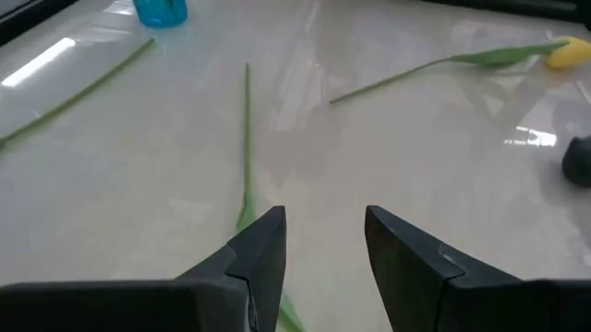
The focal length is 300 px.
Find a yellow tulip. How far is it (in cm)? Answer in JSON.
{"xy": [567, 56], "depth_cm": 34.1}
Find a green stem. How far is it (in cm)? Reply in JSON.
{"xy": [386, 81], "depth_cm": 33.2}
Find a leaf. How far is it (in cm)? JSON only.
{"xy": [508, 55], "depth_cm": 34.0}
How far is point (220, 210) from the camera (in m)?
0.226
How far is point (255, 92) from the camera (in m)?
0.312
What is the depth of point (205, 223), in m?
0.219
